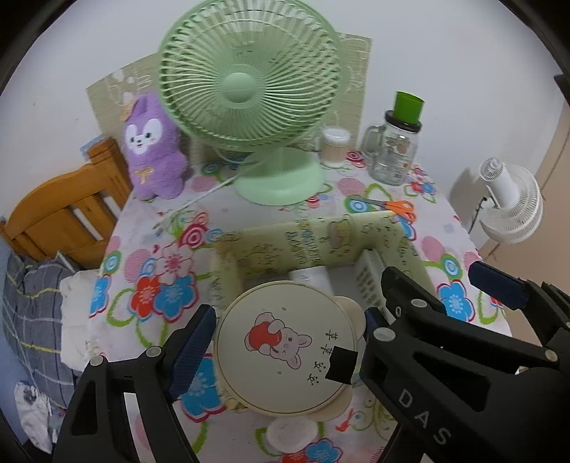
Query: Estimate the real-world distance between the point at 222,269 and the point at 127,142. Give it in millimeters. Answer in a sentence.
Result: The direct distance between the point at 222,269 and the point at 127,142 works out to 345 mm.
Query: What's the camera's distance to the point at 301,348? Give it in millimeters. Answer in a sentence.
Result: Looking through the camera, the point at 301,348 is about 99 mm away.
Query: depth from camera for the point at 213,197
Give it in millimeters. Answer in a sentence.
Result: The depth of the point at 213,197 is 379 mm.
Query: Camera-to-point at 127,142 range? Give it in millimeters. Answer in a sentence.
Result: Looking through the camera, the point at 127,142 is about 297 mm away.
